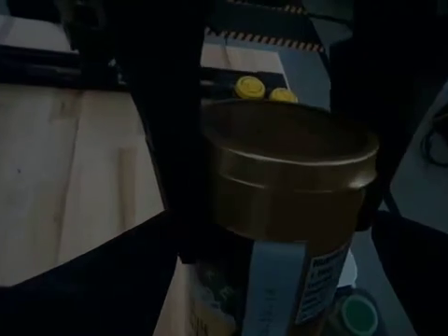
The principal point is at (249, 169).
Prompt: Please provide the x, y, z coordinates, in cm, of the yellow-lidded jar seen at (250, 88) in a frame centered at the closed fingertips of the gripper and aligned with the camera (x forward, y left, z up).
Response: (41.2, 1.1, 15.9)

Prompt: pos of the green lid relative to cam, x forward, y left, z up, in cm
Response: (34.7, -12.4, -16.4)

